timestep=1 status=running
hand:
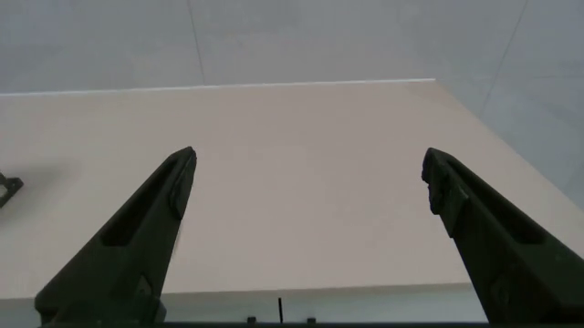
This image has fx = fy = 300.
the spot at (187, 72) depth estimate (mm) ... 793
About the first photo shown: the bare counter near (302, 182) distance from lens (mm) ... 454
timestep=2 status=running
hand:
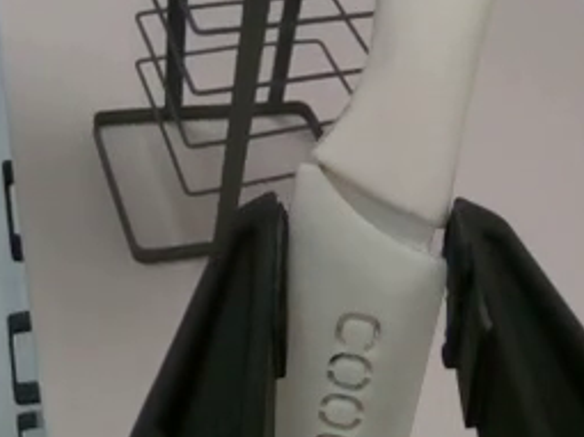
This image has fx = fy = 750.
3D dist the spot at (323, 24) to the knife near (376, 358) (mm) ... 466
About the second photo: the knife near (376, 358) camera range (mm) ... 113
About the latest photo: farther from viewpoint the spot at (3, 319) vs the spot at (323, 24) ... spot at (3, 319)
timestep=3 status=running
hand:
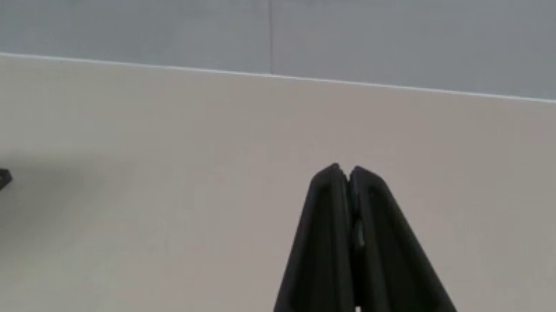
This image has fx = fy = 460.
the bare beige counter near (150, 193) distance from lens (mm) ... 486
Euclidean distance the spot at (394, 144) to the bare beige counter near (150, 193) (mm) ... 288
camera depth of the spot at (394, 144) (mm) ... 556
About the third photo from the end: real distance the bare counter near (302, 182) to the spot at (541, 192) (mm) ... 360
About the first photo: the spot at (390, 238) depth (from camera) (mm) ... 379
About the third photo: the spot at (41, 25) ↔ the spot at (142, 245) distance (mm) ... 650
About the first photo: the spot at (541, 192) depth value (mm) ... 441
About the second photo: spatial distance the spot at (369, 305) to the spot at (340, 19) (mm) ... 471
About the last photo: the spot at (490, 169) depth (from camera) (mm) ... 517
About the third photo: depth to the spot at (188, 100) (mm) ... 650
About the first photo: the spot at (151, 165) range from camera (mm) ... 480
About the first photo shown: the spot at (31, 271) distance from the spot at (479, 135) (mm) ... 708
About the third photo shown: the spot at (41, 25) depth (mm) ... 900
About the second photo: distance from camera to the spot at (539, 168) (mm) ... 493
